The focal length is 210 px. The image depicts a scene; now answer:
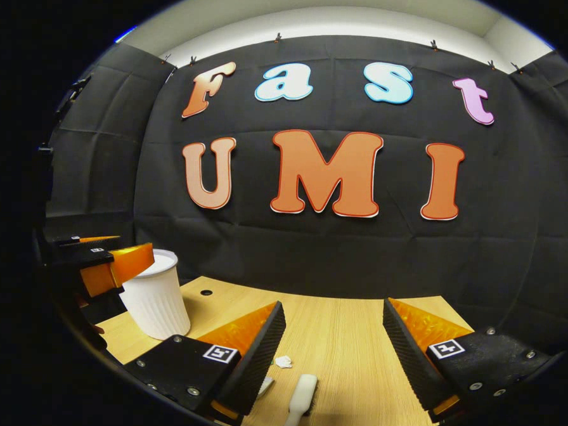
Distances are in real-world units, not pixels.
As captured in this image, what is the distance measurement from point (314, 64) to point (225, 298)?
1073 mm

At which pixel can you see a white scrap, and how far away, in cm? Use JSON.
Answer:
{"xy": [284, 361], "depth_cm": 37.1}

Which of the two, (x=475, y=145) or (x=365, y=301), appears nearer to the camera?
(x=475, y=145)

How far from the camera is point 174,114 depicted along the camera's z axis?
30.07 inches

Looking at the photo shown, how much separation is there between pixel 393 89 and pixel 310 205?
1.769 feet

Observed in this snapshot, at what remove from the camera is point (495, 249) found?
446 mm

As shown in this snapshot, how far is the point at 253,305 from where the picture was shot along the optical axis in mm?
689

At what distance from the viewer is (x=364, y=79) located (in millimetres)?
511

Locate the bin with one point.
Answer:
(156, 296)

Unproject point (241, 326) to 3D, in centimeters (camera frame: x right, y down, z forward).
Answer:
(-3.2, 8.4, 11.4)

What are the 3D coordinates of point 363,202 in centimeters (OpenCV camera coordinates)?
(24.0, -3.6, 57.9)

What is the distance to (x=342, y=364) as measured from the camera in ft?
1.159

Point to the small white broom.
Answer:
(302, 393)

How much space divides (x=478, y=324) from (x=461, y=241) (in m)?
0.584

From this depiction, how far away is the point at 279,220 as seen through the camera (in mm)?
689

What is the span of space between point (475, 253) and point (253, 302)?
88.2 cm

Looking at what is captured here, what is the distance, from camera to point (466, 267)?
0.508 m

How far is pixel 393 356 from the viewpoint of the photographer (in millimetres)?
337
